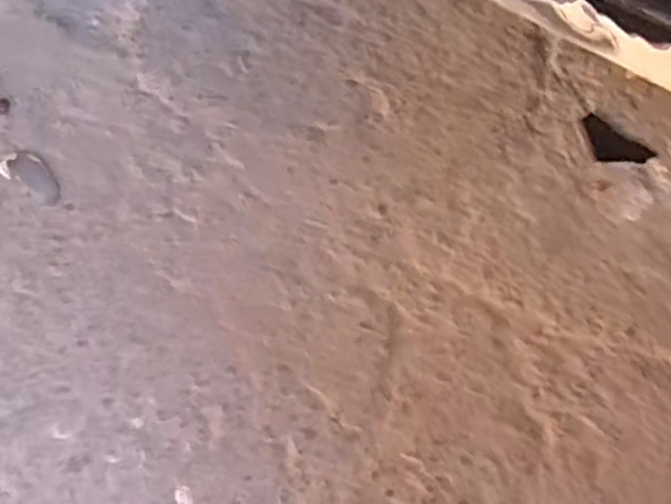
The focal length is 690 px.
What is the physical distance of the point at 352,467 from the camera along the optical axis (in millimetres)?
499

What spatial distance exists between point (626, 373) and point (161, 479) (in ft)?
1.158

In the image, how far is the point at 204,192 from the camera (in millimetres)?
552

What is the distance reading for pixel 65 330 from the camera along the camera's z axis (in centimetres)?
50.2

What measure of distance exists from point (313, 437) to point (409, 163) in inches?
9.36

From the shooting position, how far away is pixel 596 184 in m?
0.610

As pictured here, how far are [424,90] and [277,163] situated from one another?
0.506 feet

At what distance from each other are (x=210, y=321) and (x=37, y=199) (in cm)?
17.2

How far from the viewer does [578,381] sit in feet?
1.819

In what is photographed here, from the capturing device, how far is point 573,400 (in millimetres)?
547

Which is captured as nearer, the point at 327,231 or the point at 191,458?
the point at 191,458

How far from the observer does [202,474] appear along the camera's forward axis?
48.0cm

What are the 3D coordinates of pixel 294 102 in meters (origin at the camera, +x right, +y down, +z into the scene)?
(-0.036, -0.131, 0.594)

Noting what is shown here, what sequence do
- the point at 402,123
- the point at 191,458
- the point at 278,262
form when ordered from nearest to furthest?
the point at 191,458 < the point at 278,262 < the point at 402,123

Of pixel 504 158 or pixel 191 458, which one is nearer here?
pixel 191 458

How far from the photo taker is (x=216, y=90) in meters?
0.585

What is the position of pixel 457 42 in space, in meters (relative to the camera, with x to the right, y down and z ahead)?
(0.113, -0.197, 0.640)

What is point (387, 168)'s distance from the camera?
0.588 m

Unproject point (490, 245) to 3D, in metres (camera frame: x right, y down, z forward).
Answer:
(0.124, -0.007, 0.575)

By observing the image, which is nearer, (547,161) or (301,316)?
(301,316)

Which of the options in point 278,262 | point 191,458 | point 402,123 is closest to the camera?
point 191,458

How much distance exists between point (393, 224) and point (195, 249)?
0.162m

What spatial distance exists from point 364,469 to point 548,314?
0.191 meters
